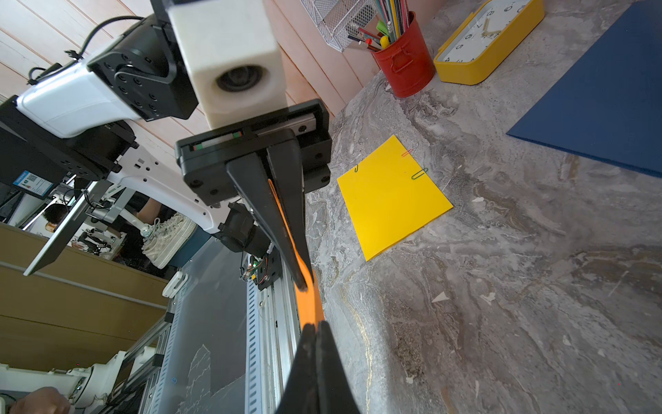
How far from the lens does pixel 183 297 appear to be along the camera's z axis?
799 millimetres

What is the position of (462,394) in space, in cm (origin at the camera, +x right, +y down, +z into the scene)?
(14.6, 17.8, 23.2)

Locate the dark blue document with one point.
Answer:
(601, 107)

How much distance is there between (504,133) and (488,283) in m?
0.204

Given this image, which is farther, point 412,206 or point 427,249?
point 412,206

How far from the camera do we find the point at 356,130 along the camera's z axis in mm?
589

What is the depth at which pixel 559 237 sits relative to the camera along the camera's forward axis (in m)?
0.239

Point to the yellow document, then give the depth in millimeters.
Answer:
(391, 197), 409 millimeters

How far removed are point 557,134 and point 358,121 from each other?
0.387 meters

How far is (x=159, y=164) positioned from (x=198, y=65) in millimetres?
387

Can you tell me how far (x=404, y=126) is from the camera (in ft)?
1.555

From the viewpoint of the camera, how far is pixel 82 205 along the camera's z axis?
744 mm

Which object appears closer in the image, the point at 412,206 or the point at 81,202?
the point at 412,206

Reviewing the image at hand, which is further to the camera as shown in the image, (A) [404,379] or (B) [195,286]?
(B) [195,286]

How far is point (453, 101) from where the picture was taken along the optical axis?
1.382 ft

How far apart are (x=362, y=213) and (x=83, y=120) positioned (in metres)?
0.409

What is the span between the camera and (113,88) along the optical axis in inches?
8.47

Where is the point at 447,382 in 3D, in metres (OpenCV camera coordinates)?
(0.137, 0.175, 0.243)

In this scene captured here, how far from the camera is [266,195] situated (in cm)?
13.1
